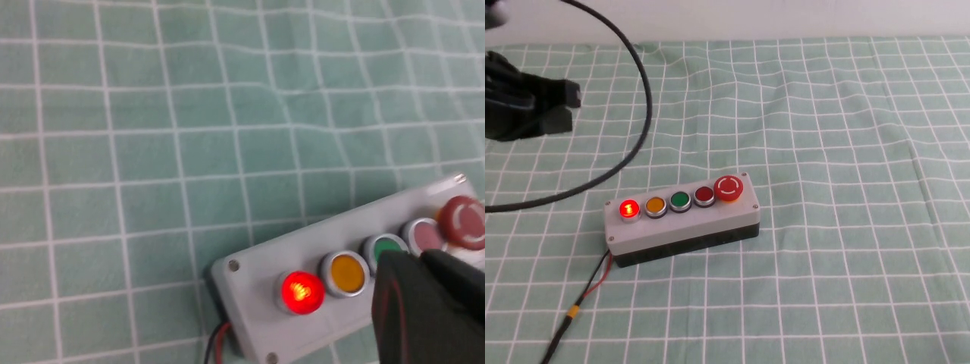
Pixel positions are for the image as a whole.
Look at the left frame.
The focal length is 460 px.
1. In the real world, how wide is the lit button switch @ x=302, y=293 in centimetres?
approx. 2.5 centimeters
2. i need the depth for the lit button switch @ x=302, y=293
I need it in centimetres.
approx. 25.9 centimeters
